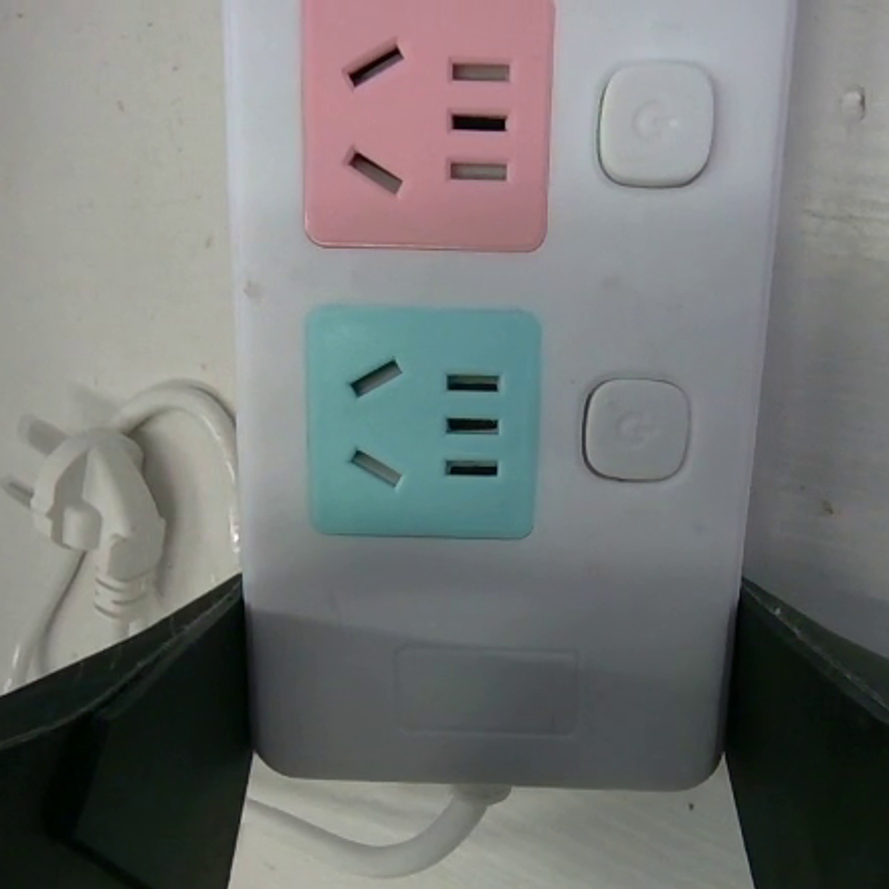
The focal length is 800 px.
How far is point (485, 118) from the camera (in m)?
0.110
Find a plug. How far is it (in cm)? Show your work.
Location: (89, 500)
Edges: (52, 539), (141, 471)
Apparent span = sqrt((141 - 52)^2 + (539 - 471)^2) = 112 px
Real span: about 3.1 cm
Depth = focal length * real span / apparent span = 800 * 3.1 / 112 = 22.1 cm
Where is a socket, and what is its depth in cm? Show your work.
Location: (423, 394)
Edges: (308, 419), (538, 425)
Apparent span = sqrt((538 - 308)^2 + (425 - 419)^2) = 230 px
Real span: about 3.4 cm
Depth = focal length * real span / apparent span = 800 * 3.4 / 230 = 11.8 cm
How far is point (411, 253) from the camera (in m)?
0.113
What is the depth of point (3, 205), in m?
0.232
